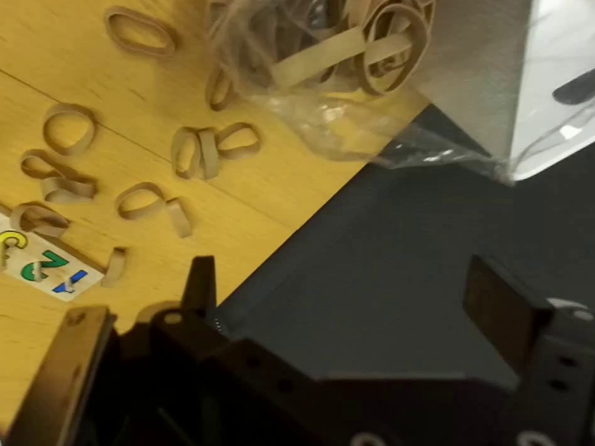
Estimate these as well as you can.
[request] How far off is the spot at (454, 128) from whoever took this picture?
[reply] Estimated at 20.6 in.
[request] Find out if the spot at (324, 216) is farther than 57 in from the camera
Reply YES or NO.
[reply] NO
[request] I'd like to know which is nearer the camera: the spot at (94, 189) or the spot at (505, 20).
[reply] the spot at (505, 20)
[request] Give the range difference of the spot at (167, 285) relative to the spot at (150, 226).
[reply] Around 3.0 in, I think.
[request] How far does the camera sit from the spot at (296, 295)?
[reply] Roughly 24.2 in from the viewpoint.
[request] Measure the straight-line distance from the spot at (150, 226) to the spot at (296, 295).
[reply] Just about 9.0 in.
